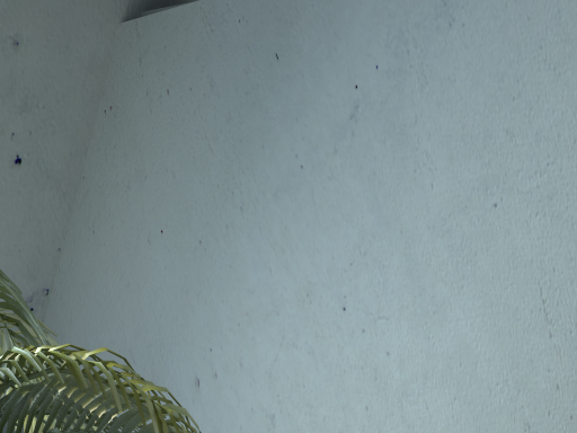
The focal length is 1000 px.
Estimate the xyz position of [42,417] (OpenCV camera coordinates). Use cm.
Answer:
(-31, 26, 128)

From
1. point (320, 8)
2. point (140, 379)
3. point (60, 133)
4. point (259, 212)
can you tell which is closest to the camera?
point (140, 379)

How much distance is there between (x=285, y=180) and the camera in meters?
2.04

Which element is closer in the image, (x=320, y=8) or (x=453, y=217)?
(x=453, y=217)

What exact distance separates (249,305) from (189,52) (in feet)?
1.85

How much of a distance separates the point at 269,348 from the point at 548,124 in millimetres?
832

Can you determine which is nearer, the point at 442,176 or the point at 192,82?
the point at 442,176

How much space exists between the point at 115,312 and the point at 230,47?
0.80m

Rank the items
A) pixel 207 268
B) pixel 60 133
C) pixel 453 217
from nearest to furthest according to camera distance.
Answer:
pixel 453 217, pixel 207 268, pixel 60 133

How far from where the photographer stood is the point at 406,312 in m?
1.87

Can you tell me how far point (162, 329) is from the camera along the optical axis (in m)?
2.40

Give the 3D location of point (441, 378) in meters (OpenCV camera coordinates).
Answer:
(0.28, 0.30, 1.84)

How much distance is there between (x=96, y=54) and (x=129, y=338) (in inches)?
27.6

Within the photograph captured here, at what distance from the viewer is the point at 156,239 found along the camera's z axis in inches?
93.2

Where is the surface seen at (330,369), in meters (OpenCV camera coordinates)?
(0.09, 0.31, 2.03)

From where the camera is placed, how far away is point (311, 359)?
2.06m

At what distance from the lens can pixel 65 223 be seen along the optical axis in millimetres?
2605

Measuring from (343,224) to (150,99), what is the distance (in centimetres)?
62

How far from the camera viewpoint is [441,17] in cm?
172

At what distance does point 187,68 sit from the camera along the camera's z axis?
220 centimetres

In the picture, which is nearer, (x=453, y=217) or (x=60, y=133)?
(x=453, y=217)

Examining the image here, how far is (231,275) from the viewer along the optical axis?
2200 millimetres

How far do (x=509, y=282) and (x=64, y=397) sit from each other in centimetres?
80
